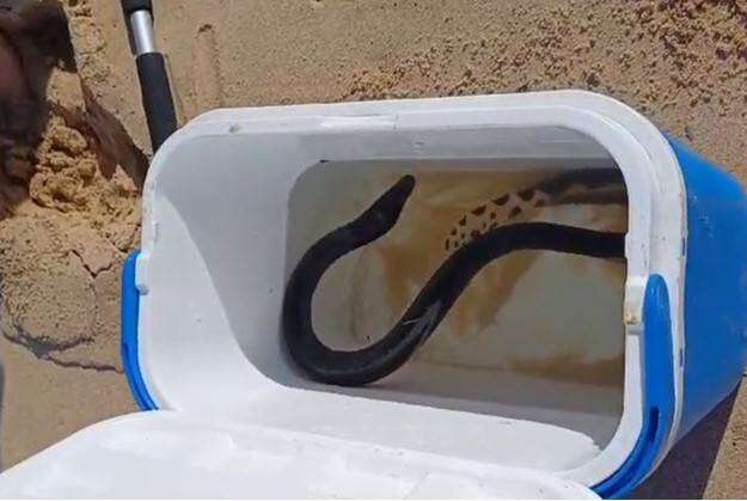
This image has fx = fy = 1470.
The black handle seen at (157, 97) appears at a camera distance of 143 cm.
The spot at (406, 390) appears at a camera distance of 128 cm.
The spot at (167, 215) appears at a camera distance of 121 cm.
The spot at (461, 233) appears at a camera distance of 135 cm.
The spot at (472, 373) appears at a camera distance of 131 cm.
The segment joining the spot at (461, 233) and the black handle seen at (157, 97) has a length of 33 cm.
